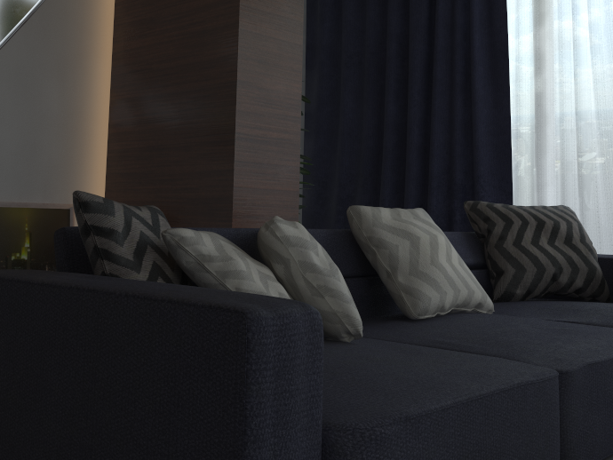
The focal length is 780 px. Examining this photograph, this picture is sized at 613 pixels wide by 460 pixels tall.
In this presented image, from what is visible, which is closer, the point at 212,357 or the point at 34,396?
the point at 212,357

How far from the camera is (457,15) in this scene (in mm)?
4711

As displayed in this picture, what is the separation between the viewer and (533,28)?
443 centimetres

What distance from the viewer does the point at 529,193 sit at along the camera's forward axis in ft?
14.9

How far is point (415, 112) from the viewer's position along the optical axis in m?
4.89

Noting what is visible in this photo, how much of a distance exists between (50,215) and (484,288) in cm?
232

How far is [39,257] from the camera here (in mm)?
4195

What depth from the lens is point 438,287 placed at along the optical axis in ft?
8.73

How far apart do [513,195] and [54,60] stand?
8.89ft

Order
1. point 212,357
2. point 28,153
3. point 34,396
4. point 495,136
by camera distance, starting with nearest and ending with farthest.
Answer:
point 212,357 → point 34,396 → point 28,153 → point 495,136

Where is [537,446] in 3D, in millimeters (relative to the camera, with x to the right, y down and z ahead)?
(520, 482, 1827)

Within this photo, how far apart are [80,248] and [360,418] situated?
0.92 meters

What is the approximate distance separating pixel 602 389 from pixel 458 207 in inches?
106

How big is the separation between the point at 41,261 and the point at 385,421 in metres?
3.18

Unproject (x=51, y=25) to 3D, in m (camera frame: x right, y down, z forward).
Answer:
(-1.40, -1.11, 4.20)

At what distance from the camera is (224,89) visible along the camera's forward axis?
12.2ft

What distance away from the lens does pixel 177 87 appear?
156 inches

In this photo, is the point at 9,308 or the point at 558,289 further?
the point at 558,289

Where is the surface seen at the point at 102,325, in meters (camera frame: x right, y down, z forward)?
(-0.38, 0.17, 1.49)

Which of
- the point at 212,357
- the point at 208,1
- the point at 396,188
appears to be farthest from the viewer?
the point at 396,188

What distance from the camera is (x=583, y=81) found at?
14.0ft

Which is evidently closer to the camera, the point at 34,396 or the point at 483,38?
the point at 34,396

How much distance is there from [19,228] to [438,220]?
7.88 feet
